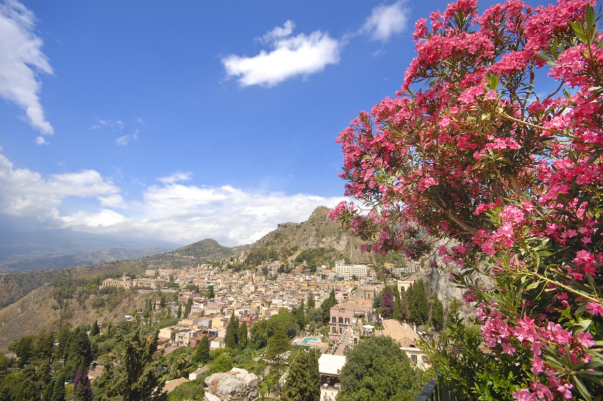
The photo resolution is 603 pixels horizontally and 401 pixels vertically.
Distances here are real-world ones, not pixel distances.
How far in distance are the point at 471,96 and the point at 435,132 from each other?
0.61 m

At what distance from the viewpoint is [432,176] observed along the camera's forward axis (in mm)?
3104

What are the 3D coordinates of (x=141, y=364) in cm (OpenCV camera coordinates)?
(-744, 763, 1334)

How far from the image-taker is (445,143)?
110 inches

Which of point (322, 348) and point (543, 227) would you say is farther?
point (322, 348)

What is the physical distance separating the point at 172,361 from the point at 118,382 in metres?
28.3

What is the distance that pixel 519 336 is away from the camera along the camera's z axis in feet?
5.04

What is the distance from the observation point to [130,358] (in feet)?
42.5

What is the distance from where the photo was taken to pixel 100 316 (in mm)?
78833

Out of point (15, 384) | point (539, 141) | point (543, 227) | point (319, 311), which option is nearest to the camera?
point (543, 227)

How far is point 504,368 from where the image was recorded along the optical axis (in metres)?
1.92

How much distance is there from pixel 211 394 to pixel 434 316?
834 inches

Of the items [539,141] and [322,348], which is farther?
[322,348]

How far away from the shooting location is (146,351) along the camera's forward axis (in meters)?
13.3

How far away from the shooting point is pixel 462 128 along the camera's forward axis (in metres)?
2.43

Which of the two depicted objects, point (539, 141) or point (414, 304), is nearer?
point (539, 141)

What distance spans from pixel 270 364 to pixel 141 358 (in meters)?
20.0

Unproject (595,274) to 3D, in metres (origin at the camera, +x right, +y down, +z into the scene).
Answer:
(1.72, 0.43, 1.69)

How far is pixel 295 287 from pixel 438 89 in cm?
8063

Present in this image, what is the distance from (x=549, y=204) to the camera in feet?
6.70

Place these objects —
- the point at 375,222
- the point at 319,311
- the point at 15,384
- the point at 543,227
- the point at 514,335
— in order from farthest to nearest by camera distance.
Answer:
the point at 319,311, the point at 15,384, the point at 375,222, the point at 543,227, the point at 514,335

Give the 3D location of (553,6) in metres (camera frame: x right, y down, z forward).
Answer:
(1.97, -1.51, 2.26)

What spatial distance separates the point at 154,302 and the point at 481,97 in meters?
90.9
